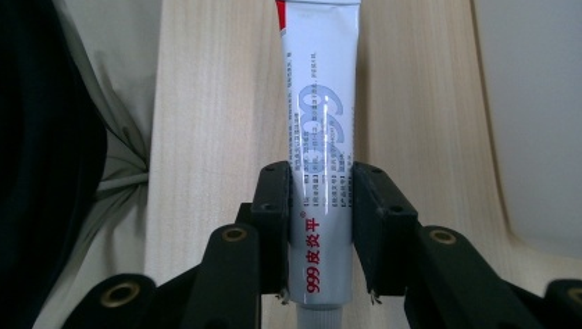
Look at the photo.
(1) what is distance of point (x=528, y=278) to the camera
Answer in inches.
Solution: 5.1
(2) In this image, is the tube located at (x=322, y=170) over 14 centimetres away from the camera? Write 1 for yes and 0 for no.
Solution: 0
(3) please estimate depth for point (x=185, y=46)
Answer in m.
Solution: 0.155
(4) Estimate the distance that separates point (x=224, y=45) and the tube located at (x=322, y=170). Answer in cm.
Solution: 10.3
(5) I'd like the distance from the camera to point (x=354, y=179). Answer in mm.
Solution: 89
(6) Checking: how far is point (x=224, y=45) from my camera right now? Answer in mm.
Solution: 155
